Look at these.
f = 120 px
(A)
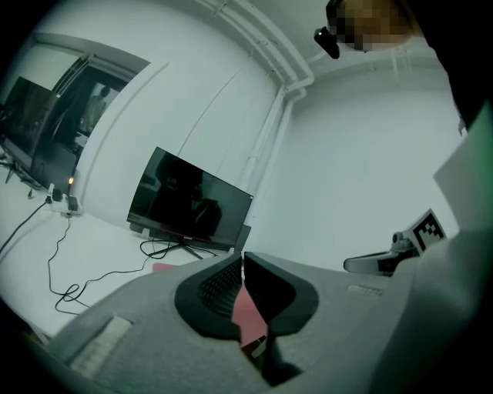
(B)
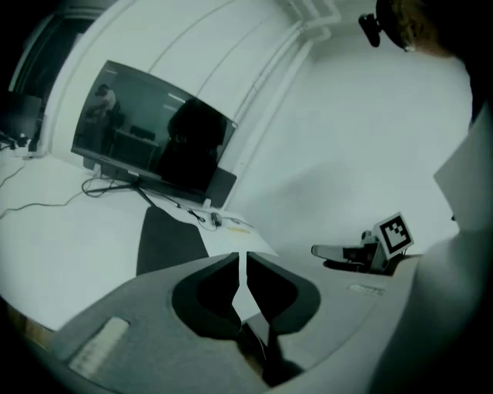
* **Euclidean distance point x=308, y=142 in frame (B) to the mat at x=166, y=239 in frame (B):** 0.936 metres
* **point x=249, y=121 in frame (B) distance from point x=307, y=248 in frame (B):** 0.877 metres
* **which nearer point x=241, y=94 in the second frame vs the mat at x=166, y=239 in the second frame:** The mat at x=166, y=239 in the second frame
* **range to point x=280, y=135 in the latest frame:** 0.886 metres
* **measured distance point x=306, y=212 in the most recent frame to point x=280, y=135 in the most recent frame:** 0.656 metres
